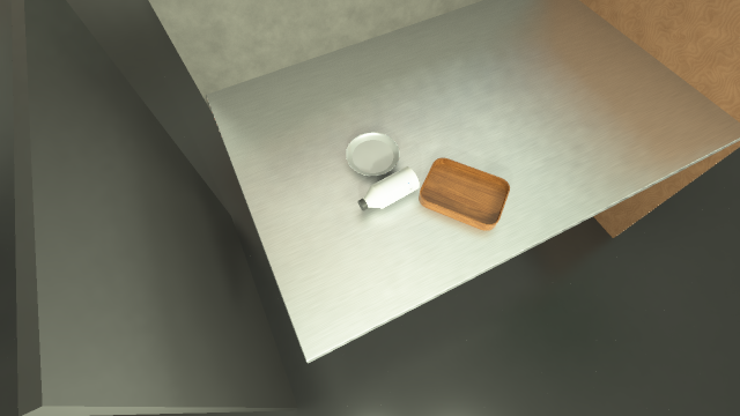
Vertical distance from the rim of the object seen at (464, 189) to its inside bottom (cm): 2.6 centimetres
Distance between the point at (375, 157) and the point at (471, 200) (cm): 28.6 centimetres
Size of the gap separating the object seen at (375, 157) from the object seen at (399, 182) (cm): 2.7 centimetres
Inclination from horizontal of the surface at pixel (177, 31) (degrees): 90 degrees
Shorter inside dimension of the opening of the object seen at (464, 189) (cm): 14.4 centimetres
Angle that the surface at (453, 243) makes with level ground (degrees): 0 degrees
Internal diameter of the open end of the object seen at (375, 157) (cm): 14.9 centimetres
